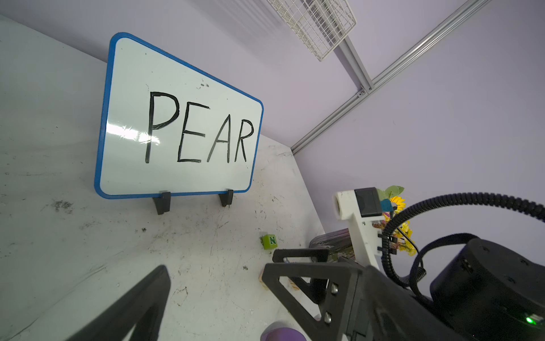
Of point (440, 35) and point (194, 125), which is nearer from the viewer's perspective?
point (194, 125)

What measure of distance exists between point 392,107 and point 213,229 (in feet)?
2.44

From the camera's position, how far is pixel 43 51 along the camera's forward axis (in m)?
0.33

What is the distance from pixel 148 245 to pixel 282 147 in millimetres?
647

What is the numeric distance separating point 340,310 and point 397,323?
8.8 cm

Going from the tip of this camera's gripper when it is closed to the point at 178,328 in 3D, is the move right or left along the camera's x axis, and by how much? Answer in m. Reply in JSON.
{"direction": "left", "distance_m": 0.125}

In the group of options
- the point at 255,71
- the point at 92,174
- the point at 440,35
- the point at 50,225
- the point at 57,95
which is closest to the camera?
the point at 50,225

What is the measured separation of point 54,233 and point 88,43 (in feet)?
1.25

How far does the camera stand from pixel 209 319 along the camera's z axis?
11.77 inches

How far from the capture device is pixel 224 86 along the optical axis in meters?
0.38

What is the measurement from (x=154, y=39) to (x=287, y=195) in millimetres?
540

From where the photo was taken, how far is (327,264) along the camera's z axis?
0.16 m

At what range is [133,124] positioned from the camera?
27.5 cm

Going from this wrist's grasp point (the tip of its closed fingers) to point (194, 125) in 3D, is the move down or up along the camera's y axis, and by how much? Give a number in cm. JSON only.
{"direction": "up", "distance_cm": 12.3}

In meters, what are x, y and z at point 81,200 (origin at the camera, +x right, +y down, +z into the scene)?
(-0.257, 0.041, 0.262)

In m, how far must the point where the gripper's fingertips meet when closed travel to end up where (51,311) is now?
0.26

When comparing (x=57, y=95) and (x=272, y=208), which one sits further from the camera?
(x=272, y=208)

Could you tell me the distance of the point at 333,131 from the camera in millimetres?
836

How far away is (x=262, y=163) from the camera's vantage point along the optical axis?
65.5cm

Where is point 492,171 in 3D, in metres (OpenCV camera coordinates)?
(0.648, 0.008, 0.550)

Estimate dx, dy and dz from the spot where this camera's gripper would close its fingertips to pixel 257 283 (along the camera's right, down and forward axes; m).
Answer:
(-0.023, 0.172, 0.300)

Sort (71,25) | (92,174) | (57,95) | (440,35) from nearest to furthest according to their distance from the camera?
(92,174) < (57,95) < (71,25) < (440,35)

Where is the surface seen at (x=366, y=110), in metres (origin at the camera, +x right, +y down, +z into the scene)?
(0.396, -0.218, 0.769)

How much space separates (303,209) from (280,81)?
1.387ft

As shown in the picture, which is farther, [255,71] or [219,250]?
[255,71]

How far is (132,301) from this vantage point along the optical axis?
6.9 centimetres

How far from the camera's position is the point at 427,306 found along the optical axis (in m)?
0.15
